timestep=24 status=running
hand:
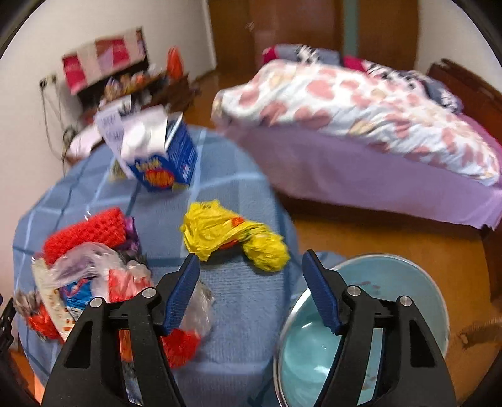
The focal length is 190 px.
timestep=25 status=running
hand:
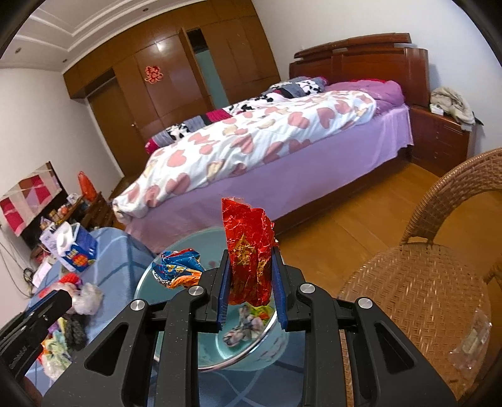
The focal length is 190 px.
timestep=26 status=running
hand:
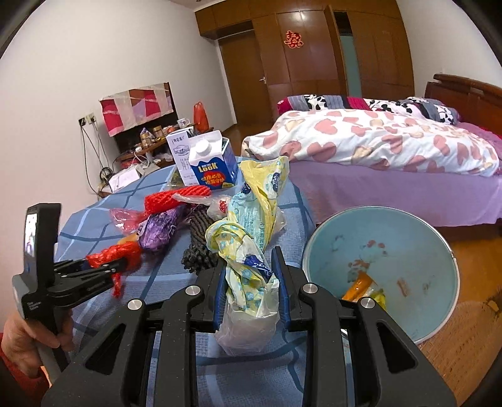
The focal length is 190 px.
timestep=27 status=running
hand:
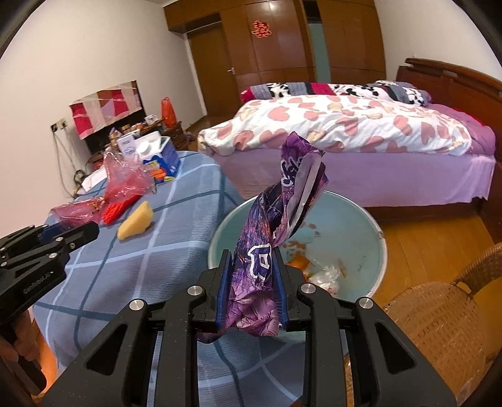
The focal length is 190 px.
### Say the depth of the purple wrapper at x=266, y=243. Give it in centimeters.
11.0 cm

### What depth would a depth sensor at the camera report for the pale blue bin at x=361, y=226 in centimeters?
24.2 cm

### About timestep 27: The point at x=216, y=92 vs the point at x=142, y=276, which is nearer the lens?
The point at x=142, y=276

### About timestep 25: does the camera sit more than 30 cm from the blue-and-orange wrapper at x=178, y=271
No

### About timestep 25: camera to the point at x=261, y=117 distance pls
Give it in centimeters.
107.7 cm

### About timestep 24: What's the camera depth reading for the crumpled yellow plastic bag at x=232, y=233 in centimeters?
16.1 cm

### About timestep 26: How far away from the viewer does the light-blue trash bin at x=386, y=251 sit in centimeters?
27.4 cm

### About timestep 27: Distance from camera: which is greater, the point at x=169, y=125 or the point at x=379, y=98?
The point at x=169, y=125

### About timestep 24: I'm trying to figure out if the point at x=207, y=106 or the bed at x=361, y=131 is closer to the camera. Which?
The bed at x=361, y=131

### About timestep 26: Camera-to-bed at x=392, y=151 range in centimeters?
57.9 cm

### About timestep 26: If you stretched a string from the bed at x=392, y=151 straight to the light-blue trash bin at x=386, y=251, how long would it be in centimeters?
53.0 cm

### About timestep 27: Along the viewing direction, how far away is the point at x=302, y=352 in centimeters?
27.9 cm

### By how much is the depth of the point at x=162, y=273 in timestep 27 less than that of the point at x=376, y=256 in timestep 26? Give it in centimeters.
8.8 cm

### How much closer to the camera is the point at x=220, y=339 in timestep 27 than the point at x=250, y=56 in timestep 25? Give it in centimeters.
249.0 cm

